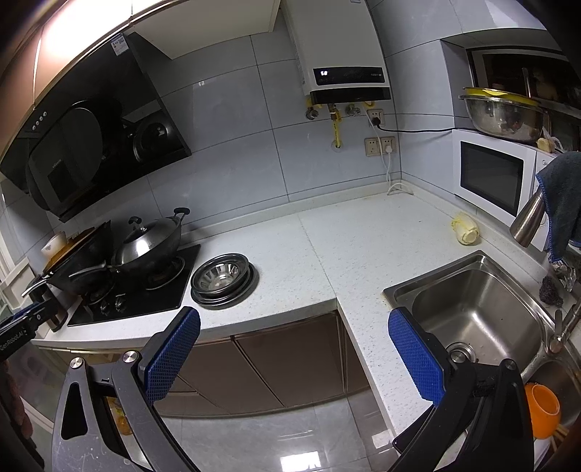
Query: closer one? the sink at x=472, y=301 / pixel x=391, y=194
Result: the sink at x=472, y=301
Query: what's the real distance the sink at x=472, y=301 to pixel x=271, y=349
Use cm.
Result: about 59.7 centimetres
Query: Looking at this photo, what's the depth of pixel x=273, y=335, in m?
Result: about 0.543 metres
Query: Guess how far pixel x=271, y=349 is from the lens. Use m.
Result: about 0.576 metres
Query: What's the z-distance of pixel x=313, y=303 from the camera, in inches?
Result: about 19.7 inches
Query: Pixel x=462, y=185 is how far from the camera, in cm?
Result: about 56.0 centimetres
